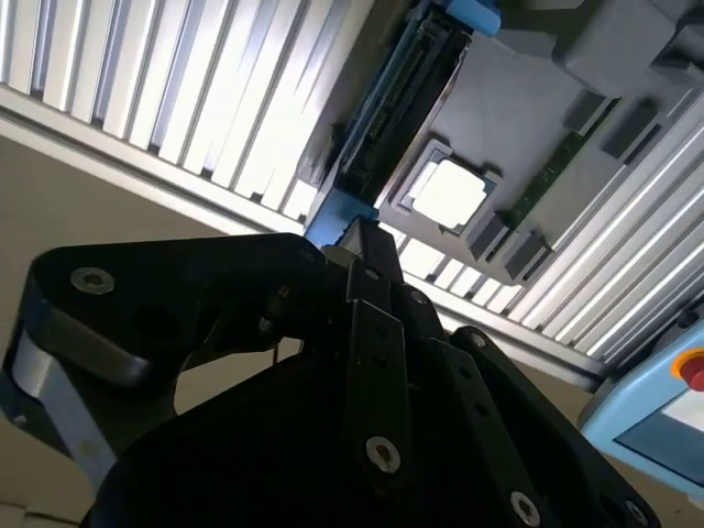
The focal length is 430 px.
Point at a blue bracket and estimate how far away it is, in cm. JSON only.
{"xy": [480, 15], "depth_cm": 12.8}
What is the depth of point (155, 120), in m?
0.303
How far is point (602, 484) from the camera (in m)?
0.081
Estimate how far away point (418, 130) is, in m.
0.157
